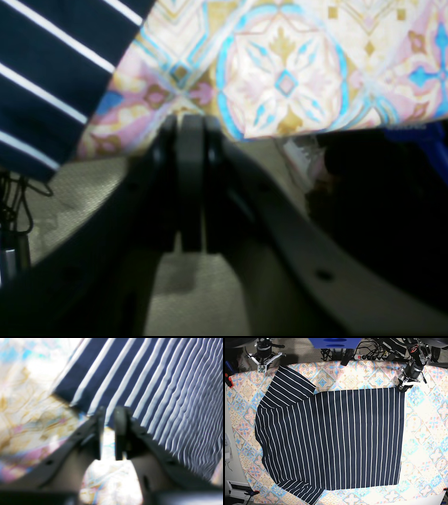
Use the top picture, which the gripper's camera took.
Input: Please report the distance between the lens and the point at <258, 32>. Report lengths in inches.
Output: 6.8
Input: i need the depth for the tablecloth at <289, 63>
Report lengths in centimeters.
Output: 18.3
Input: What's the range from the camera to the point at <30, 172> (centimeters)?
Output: 13.4
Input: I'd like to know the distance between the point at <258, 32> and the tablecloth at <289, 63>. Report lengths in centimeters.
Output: 2.5
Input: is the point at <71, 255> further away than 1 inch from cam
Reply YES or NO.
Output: YES
